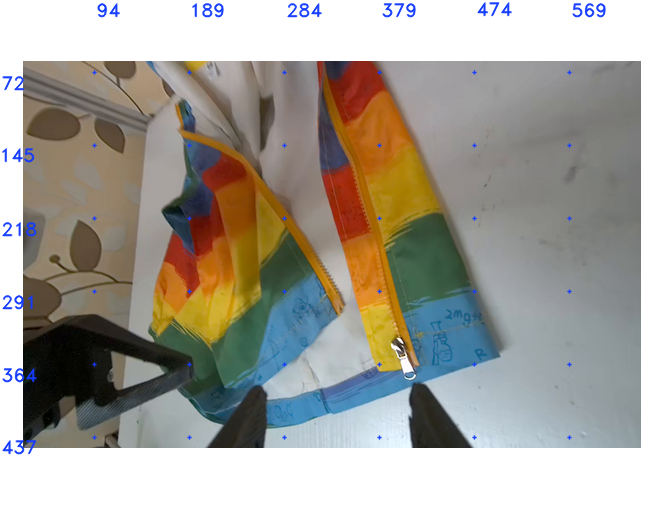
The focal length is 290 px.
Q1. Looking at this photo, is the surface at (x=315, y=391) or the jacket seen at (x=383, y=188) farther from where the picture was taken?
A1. The surface at (x=315, y=391)

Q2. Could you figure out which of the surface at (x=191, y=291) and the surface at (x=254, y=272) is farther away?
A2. The surface at (x=191, y=291)

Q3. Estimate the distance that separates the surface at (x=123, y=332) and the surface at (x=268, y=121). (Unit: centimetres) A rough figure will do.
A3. 26 cm

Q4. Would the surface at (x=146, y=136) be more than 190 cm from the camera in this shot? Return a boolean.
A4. False

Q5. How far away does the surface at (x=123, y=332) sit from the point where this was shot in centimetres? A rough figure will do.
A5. 21 cm

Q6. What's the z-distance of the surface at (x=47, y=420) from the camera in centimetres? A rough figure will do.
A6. 20 cm

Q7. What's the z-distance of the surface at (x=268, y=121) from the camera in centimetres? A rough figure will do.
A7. 35 cm

